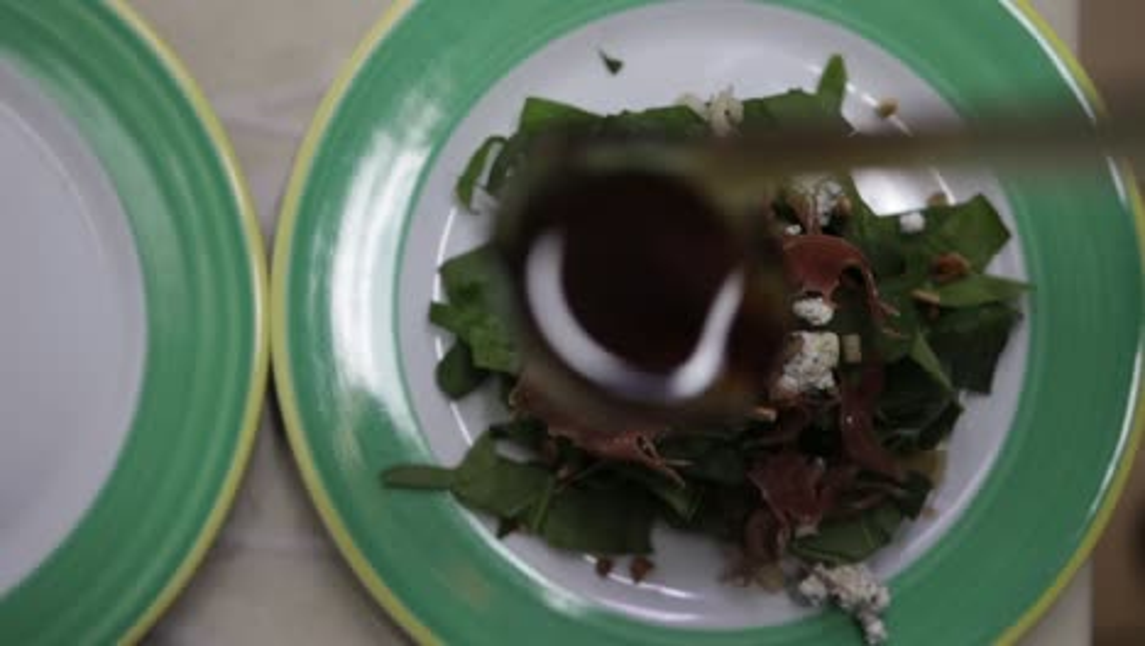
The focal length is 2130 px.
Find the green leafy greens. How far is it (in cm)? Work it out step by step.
Pixel: (759, 449)
Edges: (382, 478), (1014, 326)
Size in pixels = √((1014 - 382)² + (478 - 326)²) = 650 px
True size ≈ 19.5 cm
Distance from the camera = focal length × true size / size in pixels = 2130 × 19.5 / 650 = 63.9 cm
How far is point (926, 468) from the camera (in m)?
0.651
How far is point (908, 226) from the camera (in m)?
0.647
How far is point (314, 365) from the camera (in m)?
0.631
